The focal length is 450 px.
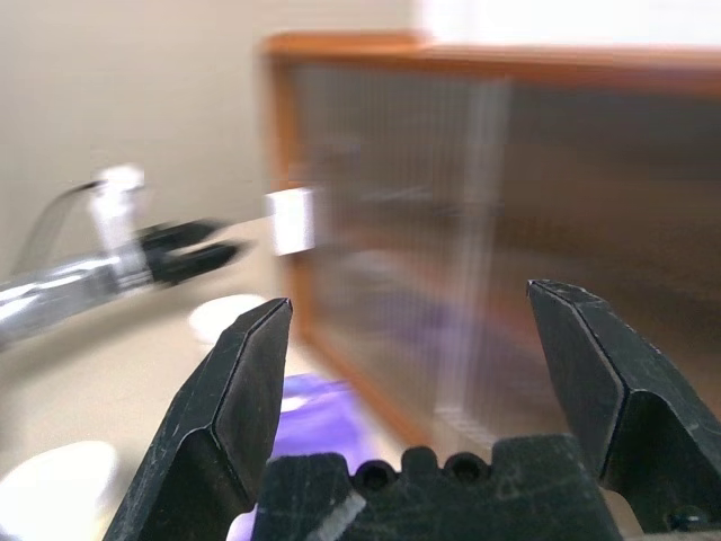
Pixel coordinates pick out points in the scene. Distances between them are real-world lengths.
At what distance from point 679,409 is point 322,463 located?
0.051 metres

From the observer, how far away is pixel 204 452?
0.213ft

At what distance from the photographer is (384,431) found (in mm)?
336

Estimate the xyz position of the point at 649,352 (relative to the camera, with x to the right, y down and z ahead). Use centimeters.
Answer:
(5.0, 1.3, 7.3)

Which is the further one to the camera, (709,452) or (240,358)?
(240,358)

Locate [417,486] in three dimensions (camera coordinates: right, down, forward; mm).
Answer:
(8, 29, 58)

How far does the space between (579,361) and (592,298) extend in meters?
0.017

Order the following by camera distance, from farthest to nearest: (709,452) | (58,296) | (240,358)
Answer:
(58,296) → (240,358) → (709,452)

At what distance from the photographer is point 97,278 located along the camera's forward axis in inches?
15.09

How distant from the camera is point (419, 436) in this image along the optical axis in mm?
316

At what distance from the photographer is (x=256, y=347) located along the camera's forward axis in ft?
0.275

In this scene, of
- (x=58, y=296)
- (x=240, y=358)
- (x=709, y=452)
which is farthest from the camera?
(x=58, y=296)

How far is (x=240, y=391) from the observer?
7.4 centimetres

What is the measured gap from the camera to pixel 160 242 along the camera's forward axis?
419 mm

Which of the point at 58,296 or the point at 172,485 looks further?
the point at 58,296

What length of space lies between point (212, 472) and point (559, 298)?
7.4 centimetres

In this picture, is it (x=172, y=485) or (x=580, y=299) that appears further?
(x=580, y=299)

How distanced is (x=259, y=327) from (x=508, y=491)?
55 mm

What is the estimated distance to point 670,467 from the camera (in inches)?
2.39

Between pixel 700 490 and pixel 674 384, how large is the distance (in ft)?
0.049

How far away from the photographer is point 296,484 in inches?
2.32

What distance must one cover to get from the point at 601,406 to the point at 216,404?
0.062 metres

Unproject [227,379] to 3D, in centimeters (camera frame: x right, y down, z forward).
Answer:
(-2.1, 1.8, 7.3)
